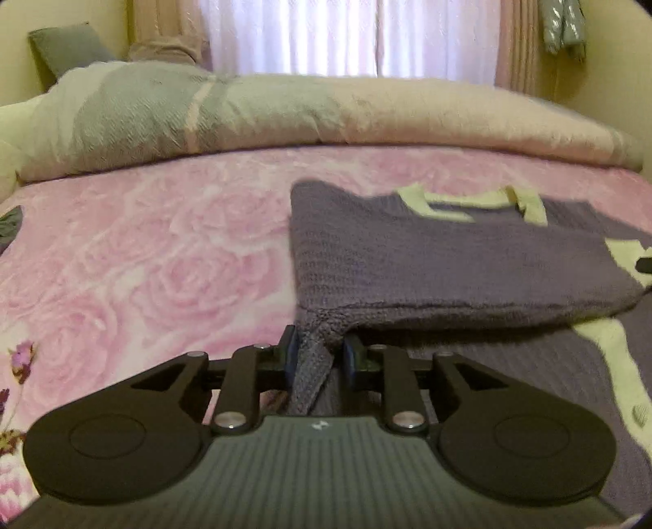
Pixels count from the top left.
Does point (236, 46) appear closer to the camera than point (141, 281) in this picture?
No
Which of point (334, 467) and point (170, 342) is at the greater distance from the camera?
Point (170, 342)
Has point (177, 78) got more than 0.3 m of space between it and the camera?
Yes
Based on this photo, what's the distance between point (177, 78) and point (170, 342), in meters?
0.687 m
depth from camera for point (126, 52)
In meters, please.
1.120 m
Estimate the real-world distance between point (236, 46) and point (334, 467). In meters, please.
1.780 m
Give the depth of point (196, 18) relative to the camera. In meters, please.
1.154 m
